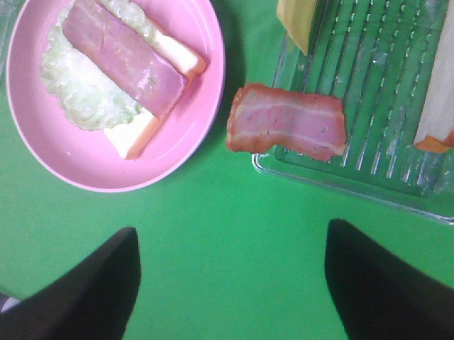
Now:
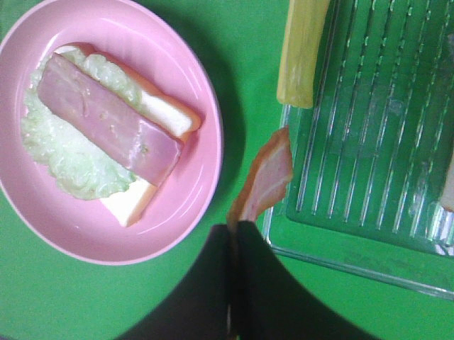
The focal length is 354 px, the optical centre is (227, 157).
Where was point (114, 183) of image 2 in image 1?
[120, 114]
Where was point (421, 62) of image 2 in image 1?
[402, 20]
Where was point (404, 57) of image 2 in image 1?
[388, 15]
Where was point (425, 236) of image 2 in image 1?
[401, 177]
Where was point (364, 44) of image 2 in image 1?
[355, 2]
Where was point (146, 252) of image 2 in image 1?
[141, 181]
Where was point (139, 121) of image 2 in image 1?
[151, 55]
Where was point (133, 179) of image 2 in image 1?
[138, 112]
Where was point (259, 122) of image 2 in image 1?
[258, 70]
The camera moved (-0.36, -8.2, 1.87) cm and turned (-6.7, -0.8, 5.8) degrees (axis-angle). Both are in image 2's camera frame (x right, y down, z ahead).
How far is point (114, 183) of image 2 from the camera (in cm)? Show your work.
In image 1: (120, 114)
Lens distortion: small
Without the rotation = (120, 114) rotated by (6.7, 0.8, -5.8) degrees = (117, 83)
Parallax in y = 83 - 183 = -100 px
Pixels from centre = 83 - 157 = -74 px
Depth = (focal length * move down - pixels from centre * move ahead) / parallax = (354 * (-8.2) - (-74) * 1.87) / (-100) = (-2902.8 - (-138.38)) / (-100) = -2764.42 / (-100) = 27.6 cm
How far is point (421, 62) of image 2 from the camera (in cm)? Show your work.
In image 1: (402, 20)
Lens distortion: small
Without the rotation = (402, 20) rotated by (6.7, 0.8, -5.8) degrees = (401, -50)
Parallax in y = -50 - 62 = -112 px
Pixels from centre = -50 - 157 = -207 px
Depth = (focal length * move down - pixels from centre * move ahead) / parallax = (354 * (-8.2) - (-207) * 1.87) / (-112) = (-2902.8 - (-387.09)) / (-112) = -2515.71 / (-112) = 22.5 cm
